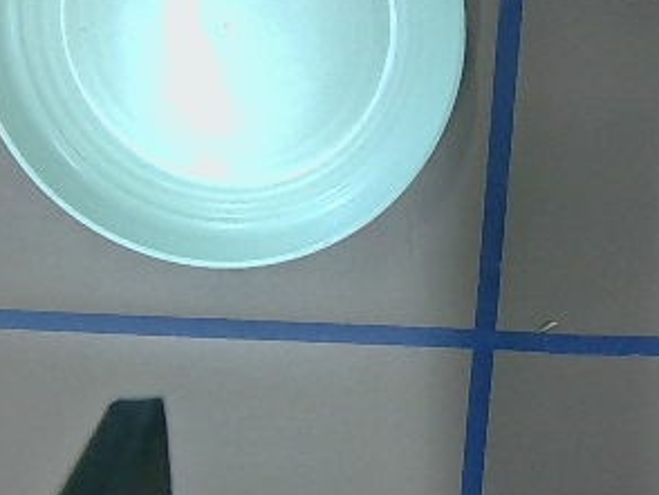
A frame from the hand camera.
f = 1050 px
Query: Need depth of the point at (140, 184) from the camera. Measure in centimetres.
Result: 45.1
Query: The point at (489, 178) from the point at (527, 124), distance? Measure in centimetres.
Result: 2.9
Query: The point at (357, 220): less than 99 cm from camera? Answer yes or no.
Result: Yes.
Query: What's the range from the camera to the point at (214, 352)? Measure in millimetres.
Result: 492
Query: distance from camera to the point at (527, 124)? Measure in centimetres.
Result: 44.3
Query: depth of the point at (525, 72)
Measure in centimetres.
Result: 43.5
